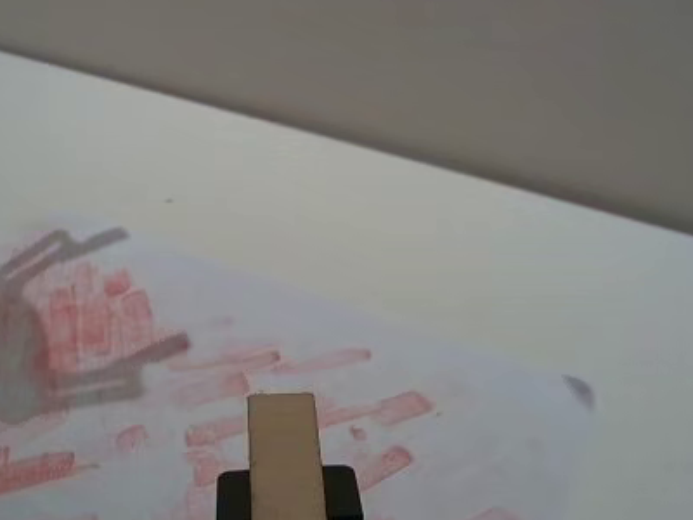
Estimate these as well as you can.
nearest to cam (point (330, 40)|point (286, 377)) = point (286, 377)
distance camera to point (265, 51) (mm) = 424
camera range to point (47, 328) (mm) = 309
